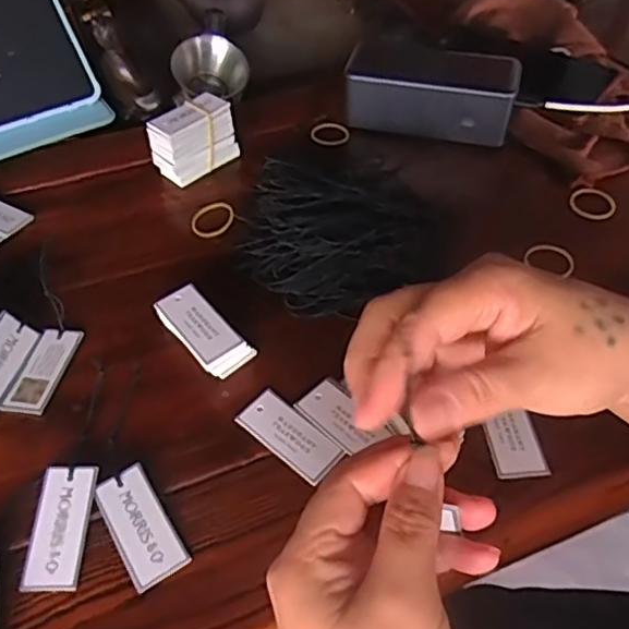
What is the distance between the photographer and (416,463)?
9.17 inches

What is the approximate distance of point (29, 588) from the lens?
11.47 inches

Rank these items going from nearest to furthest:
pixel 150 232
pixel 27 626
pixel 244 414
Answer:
pixel 27 626 → pixel 244 414 → pixel 150 232

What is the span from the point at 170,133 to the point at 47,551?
289mm

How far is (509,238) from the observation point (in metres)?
0.437

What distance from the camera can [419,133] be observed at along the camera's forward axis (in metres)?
0.518

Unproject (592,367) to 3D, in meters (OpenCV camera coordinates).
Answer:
(0.103, 0.020, 0.238)

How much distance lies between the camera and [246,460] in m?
0.333

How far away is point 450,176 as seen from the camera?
489 millimetres

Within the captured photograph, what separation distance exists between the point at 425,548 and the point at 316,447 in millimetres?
130

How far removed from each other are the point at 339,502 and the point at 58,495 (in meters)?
0.163

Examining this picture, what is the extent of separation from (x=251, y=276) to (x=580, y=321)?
22.1 centimetres

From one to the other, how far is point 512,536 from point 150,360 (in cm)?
21.9

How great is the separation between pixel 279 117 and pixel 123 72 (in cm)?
14.6

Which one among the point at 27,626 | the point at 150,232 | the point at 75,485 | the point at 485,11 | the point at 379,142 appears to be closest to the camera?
the point at 27,626

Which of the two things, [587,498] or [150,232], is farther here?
[150,232]

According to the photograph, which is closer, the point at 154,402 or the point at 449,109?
the point at 154,402

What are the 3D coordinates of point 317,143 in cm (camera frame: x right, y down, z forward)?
(0.3, -14.0, 51.7)

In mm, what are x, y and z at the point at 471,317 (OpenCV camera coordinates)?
(59, 1, 241)

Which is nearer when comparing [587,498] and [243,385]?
[587,498]

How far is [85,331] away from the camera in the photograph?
39.2 cm

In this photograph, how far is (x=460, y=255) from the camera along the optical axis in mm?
414

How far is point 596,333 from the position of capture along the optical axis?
23.8cm
